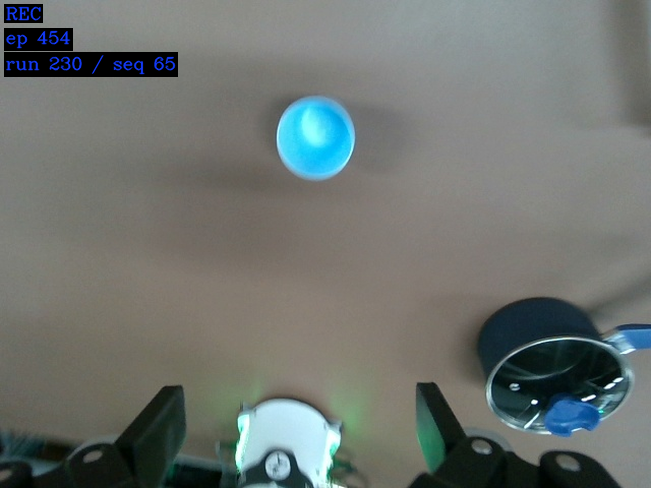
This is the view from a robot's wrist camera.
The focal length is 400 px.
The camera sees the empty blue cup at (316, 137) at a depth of 449 mm.
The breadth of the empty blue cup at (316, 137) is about 85 mm.
